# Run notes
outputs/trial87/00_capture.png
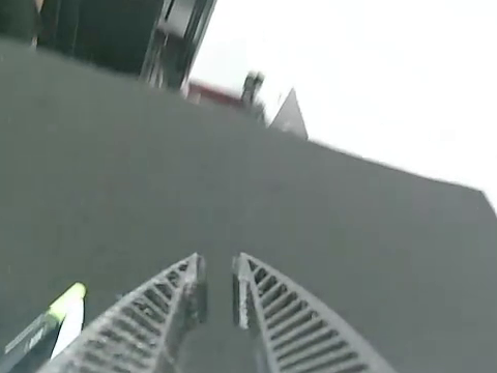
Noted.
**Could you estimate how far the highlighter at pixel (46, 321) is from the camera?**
The depth is 274 millimetres.

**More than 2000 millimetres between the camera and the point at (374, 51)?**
no

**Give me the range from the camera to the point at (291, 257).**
I'd say 388 millimetres.

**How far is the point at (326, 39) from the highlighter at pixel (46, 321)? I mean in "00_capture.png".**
Around 1450 millimetres, point to point.

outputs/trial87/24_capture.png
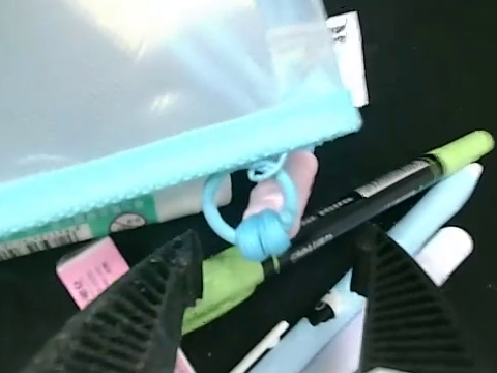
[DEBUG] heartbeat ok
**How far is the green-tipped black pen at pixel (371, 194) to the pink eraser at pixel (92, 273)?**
That's roughly 88 millimetres.

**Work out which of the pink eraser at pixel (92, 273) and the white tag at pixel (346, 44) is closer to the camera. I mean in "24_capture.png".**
The pink eraser is closest.

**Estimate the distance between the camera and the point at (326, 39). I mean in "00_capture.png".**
Roughly 1555 millimetres from the viewpoint.

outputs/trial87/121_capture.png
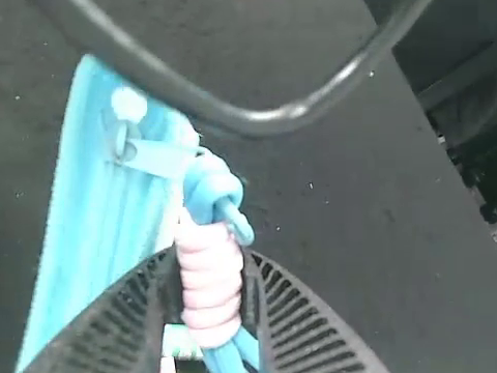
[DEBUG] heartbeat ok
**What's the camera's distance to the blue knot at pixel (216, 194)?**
Somewhere near 113 millimetres.

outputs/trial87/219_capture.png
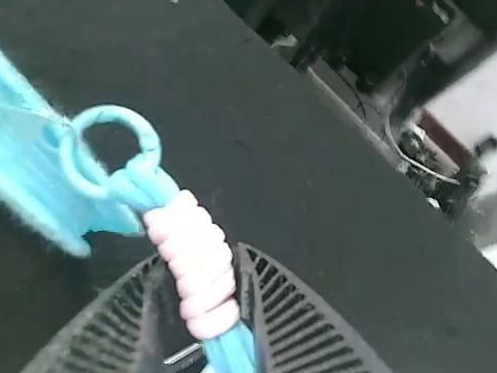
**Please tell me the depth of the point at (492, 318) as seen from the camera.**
460 millimetres or so.

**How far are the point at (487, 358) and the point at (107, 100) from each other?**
406 millimetres or so.

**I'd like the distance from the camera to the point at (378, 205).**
Close to 462 millimetres.

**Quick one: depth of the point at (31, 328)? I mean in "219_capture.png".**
Around 284 millimetres.

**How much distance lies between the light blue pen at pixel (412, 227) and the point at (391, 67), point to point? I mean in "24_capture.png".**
Around 57 millimetres, point to point.

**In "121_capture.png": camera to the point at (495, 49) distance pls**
Approximately 702 millimetres.

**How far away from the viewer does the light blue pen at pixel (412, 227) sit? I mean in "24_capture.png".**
Roughly 163 millimetres.

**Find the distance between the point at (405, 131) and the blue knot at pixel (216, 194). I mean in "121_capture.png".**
The distance is about 441 millimetres.

